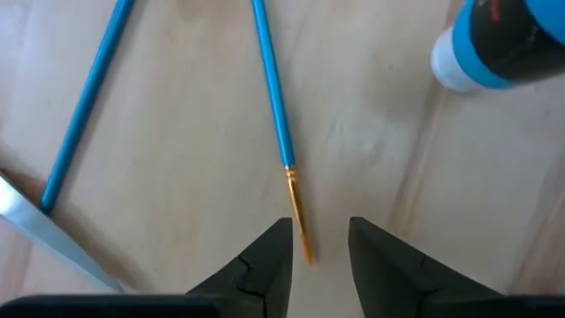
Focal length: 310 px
The blue-handled brush located at (271, 91) sideways from the fingers: how far in millimeters? Format: JSON Count right as positive.
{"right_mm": -19}
Need the left-right offset of the blue paint bottle located at (507, 43) wrt the fingertips. In millimeters, please. Format: JSON Positive means right.
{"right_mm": 42}
How far forward of the tool tip is the blue-handled brush located at (271, 91), along the tool axis in millimeters? Format: JSON
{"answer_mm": 27}
